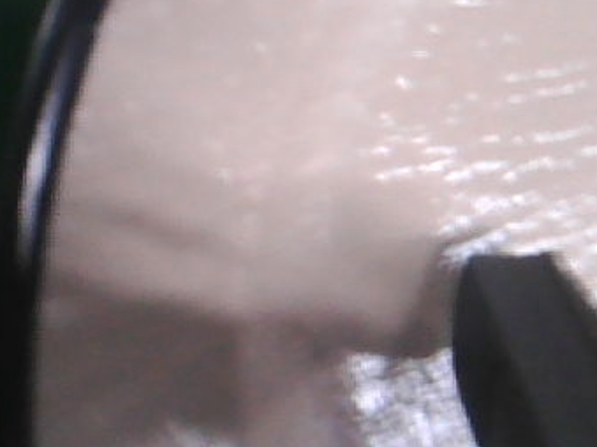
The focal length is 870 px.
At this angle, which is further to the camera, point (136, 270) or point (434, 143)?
point (434, 143)

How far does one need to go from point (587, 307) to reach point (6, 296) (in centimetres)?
6.2

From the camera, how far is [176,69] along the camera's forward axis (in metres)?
0.09

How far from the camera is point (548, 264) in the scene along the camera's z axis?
0.10 m

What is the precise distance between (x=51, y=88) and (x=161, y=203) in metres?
0.02

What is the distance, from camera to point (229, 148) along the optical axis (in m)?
0.10

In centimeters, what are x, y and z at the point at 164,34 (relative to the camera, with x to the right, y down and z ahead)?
(-1.4, -2.0, 9.1)

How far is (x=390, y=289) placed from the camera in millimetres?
120

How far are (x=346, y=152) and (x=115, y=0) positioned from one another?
39 mm

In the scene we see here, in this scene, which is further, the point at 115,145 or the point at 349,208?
the point at 349,208

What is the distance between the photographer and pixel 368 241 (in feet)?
0.38

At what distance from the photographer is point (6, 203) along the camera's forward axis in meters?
0.09

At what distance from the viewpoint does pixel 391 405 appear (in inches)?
4.83

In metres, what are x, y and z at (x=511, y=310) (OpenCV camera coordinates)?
(0.023, 0.009, 0.096)

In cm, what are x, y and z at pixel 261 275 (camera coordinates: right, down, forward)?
(-0.5, 0.6, 11.0)

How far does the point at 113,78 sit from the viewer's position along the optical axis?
3.50 inches

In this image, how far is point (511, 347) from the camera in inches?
3.58

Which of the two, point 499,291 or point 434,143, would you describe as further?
point 434,143

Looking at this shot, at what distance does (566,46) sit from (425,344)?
47 mm

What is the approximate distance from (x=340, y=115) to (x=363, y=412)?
0.04 m

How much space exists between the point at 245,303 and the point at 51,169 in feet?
0.11
